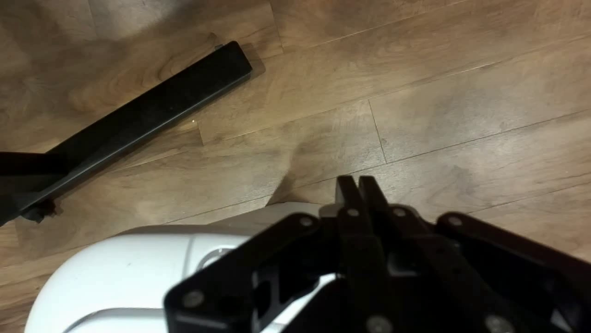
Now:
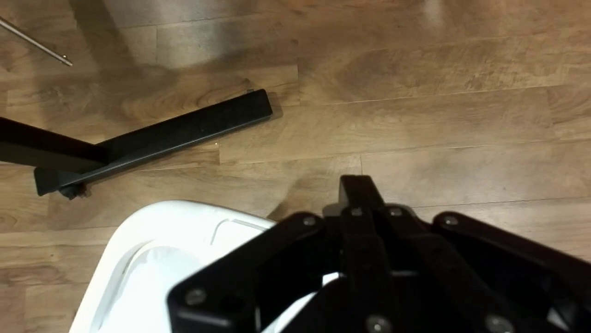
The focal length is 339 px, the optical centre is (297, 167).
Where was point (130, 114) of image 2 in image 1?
[81, 106]
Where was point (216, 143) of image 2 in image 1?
[193, 120]
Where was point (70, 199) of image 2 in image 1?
[38, 222]
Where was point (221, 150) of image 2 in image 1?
[201, 128]
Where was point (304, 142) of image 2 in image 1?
[298, 97]
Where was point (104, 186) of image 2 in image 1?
[74, 198]
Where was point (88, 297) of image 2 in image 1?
out of view
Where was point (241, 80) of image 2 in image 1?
[205, 36]
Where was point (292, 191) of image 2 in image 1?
[296, 158]
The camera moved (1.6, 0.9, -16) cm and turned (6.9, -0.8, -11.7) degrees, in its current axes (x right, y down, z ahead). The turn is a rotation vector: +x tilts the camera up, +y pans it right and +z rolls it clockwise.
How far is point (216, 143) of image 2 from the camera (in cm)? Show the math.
Same point in image 1: (193, 120)
Lens distortion: small
With the camera's turn undone = (193, 120) rotated by (-6.9, 0.8, 11.7) degrees = (207, 142)
Parallax in x = 207 − 216 = -9 px, too small to triangulate
Depth by eye ≈ 98.2 cm
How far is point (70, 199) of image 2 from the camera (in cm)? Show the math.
Same point in image 1: (38, 222)
Lens distortion: small
With the camera's turn undone = (38, 222) rotated by (-6.9, 0.8, 11.7) degrees = (31, 209)
Parallax in x = 31 − 70 = -39 px
Pixels from centre = 31 − 297 = -266 px
Depth = (focal length × move right − pixels from centre × move ahead) / parallax = (339 × 1.6 − (-266) × (-16)) / (-39) = (542.4 − 4256) / (-39) = -3713.6 / (-39) = 95.2 cm
